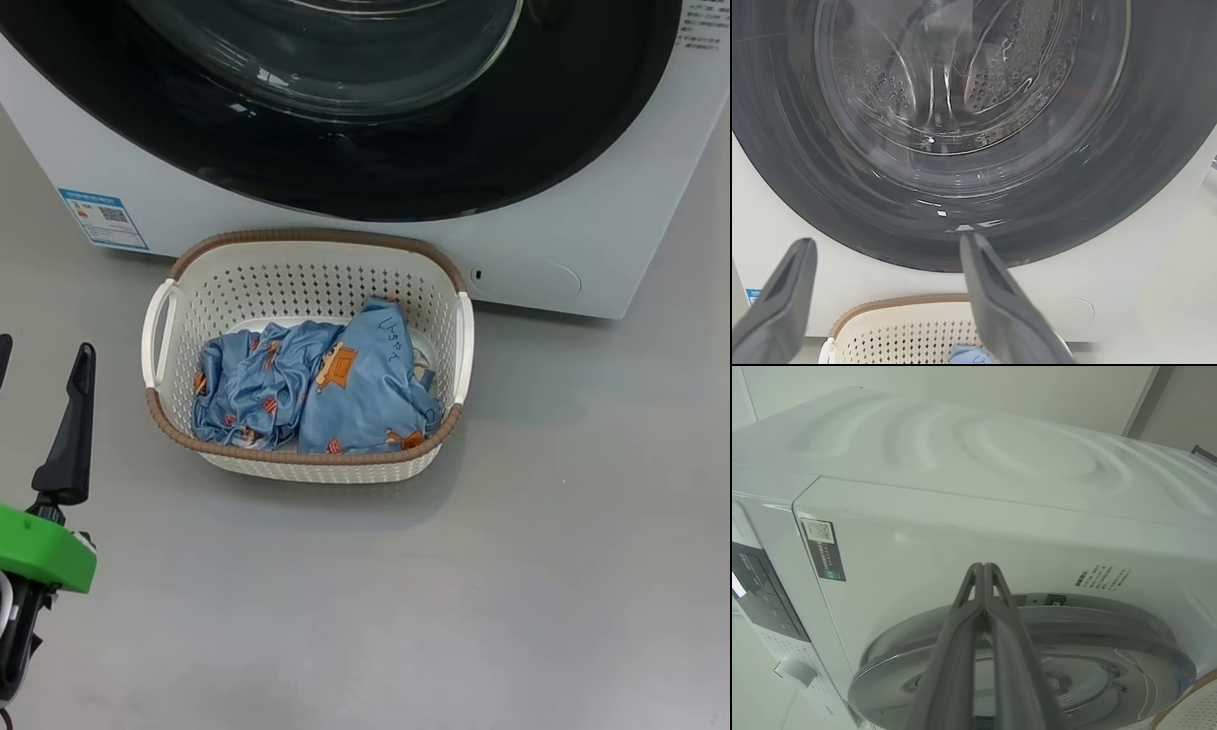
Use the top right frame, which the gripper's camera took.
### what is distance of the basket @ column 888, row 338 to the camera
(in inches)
20.6 in

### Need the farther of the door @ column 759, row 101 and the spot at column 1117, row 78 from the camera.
the spot at column 1117, row 78

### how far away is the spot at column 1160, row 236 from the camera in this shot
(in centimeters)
55.5 cm

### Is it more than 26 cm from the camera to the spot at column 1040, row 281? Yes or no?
yes

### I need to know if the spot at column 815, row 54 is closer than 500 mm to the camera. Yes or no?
yes

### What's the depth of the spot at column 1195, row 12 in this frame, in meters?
0.368 m

